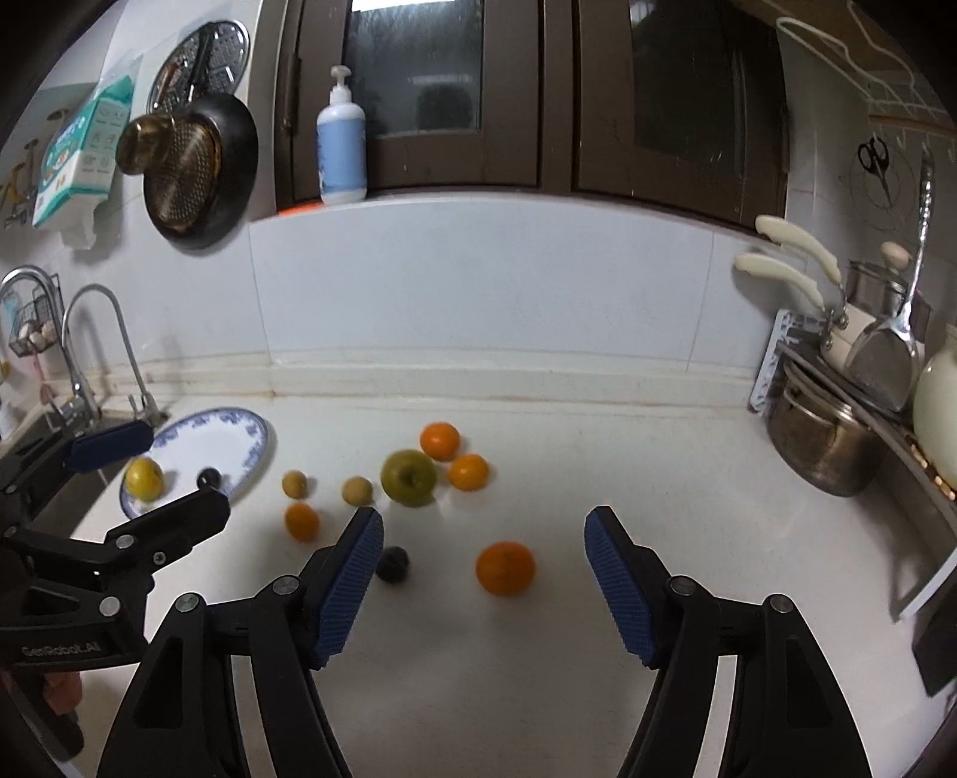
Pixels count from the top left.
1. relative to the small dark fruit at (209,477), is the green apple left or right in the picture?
right
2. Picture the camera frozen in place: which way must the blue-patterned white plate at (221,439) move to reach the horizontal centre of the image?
right
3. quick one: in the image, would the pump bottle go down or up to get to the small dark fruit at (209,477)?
down
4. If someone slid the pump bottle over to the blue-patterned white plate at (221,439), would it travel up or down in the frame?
down
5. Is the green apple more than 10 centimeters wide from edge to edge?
no
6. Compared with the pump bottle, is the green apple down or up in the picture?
down
